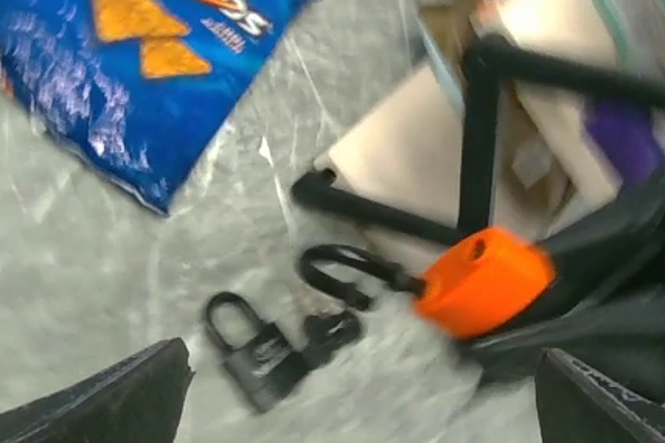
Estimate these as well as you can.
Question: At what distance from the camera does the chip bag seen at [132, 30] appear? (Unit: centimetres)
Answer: about 43.4 cm

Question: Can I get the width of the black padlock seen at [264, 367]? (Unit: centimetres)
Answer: about 4.7 cm

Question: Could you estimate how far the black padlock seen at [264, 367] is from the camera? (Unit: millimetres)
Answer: about 433 mm

